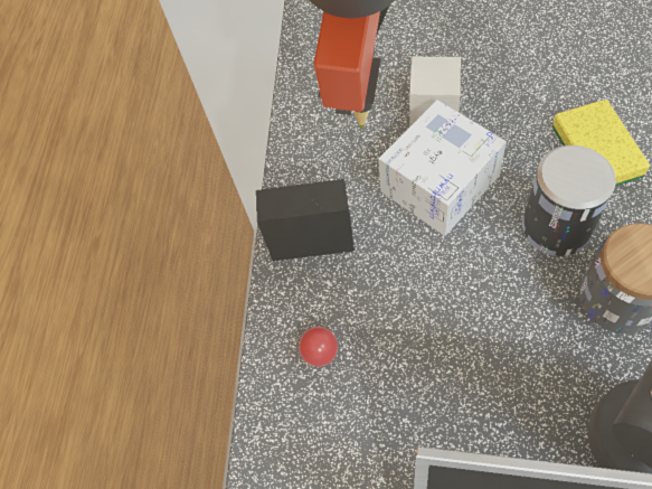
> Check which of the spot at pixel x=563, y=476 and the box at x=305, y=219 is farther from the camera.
The box at x=305, y=219
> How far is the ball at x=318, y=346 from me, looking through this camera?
About 68.0 cm
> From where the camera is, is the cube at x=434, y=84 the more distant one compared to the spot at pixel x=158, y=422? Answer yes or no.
No
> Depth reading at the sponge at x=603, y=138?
About 77.2 cm
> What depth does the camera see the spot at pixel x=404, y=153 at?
About 73.8 cm
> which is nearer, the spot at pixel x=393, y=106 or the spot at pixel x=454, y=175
The spot at pixel x=454, y=175
